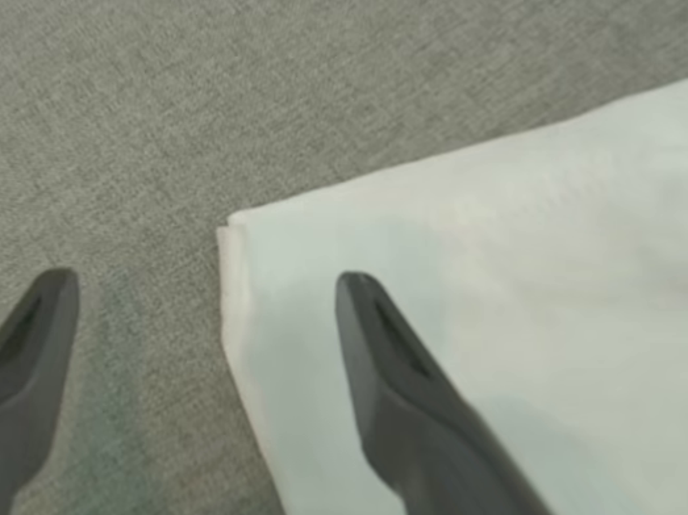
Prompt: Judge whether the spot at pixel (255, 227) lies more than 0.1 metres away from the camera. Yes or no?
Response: yes

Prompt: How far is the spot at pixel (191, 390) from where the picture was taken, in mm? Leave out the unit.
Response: 125

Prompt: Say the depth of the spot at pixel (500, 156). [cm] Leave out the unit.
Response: 14.4

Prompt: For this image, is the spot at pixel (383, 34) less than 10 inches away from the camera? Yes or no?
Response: yes

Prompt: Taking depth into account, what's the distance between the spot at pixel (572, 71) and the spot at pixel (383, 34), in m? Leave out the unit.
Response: 0.040

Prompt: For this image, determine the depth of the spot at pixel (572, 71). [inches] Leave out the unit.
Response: 5.9

